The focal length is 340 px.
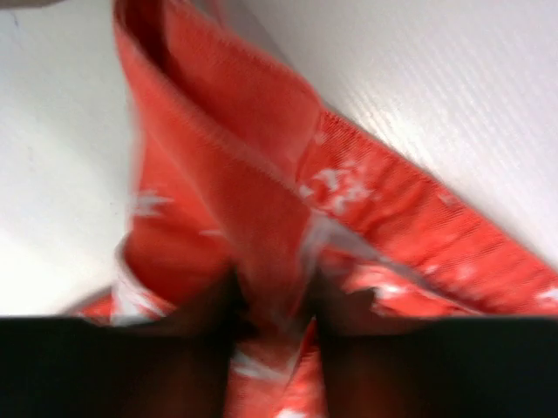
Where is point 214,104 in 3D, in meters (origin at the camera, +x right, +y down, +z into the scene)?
(-0.024, -0.039, 0.126)

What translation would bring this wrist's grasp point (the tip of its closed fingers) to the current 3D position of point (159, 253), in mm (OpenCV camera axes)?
(-53, 0, 9)

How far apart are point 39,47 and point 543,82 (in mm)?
210

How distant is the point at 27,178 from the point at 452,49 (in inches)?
7.97

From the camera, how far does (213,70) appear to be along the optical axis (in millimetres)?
124

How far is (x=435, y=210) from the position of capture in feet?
0.493

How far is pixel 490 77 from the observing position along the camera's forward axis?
0.136 m

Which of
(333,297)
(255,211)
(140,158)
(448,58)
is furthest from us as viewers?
(140,158)

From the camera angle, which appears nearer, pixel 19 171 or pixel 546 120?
pixel 546 120

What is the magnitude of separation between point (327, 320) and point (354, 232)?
0.087 m

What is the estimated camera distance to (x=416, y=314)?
169 millimetres

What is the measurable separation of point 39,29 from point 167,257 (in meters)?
0.111

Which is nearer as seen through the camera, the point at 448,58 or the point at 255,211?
the point at 255,211

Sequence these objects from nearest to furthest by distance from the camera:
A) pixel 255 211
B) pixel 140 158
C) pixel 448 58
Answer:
pixel 255 211 < pixel 448 58 < pixel 140 158

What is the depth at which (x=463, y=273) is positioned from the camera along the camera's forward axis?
6.34 inches

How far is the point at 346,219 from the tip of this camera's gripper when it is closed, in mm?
38

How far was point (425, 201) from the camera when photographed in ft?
0.491

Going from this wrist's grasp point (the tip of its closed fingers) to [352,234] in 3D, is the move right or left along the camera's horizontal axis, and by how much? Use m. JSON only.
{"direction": "right", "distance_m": 0.037}

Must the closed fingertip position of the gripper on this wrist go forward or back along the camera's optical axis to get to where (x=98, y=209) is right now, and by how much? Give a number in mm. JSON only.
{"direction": "forward", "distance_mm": 22}

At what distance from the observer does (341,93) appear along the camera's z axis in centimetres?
14.2

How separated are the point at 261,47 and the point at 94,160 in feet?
0.310

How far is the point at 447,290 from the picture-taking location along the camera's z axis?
0.165m

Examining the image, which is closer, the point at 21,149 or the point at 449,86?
the point at 449,86

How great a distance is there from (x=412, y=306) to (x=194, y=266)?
10.7 centimetres

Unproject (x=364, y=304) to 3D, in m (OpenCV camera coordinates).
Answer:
(0.023, 0.025, 0.090)

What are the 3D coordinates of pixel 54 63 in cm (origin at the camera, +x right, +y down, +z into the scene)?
(-9.7, -6.4, 14.7)

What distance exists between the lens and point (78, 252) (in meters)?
0.181
